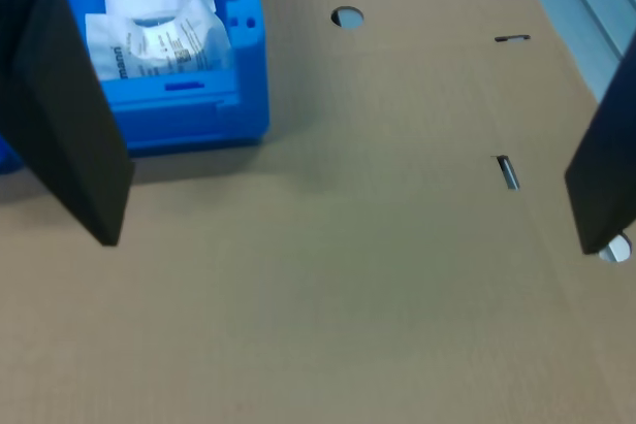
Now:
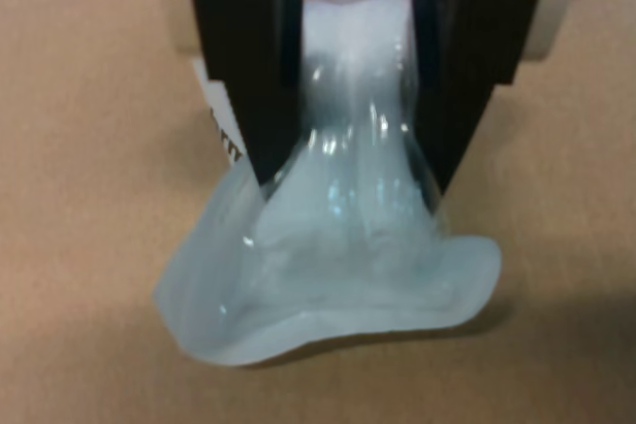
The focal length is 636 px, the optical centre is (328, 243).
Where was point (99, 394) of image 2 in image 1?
out of view
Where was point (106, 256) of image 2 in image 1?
out of view
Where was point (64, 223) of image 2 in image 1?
out of view
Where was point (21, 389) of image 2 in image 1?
out of view
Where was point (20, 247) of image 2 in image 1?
out of view
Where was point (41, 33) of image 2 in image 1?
[136, 409]
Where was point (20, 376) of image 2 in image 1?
out of view
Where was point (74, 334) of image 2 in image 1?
out of view
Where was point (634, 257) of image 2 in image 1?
out of view
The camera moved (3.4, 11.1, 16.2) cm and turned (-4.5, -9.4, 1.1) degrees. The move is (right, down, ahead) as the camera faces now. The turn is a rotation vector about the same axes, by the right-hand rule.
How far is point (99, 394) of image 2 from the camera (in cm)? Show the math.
Same point in image 1: out of view, so can't triangulate
Depth by eye ≈ 11.6 cm
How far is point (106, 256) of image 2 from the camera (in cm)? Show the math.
Same point in image 1: out of view, so can't triangulate
Depth by eye ≈ 13.0 cm
